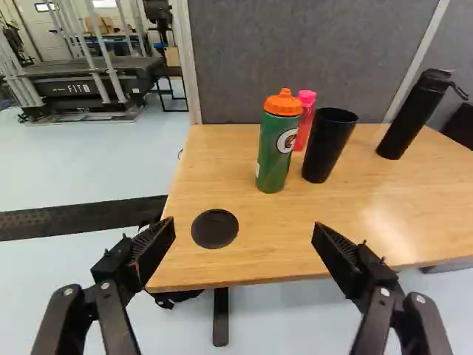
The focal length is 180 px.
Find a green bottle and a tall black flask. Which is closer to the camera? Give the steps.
Green bottle: at (273, 158), depth ≈ 36.1 cm
Tall black flask: at (414, 114), depth ≈ 47.2 cm
Depths: 36.1 < 47.2
Answer: green bottle
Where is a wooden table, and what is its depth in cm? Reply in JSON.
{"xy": [259, 259], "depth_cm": 30.4}
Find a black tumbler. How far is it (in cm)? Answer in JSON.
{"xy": [329, 144], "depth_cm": 38.1}
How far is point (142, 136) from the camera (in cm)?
210.1
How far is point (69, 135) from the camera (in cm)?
206.6
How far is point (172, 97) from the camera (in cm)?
315.8
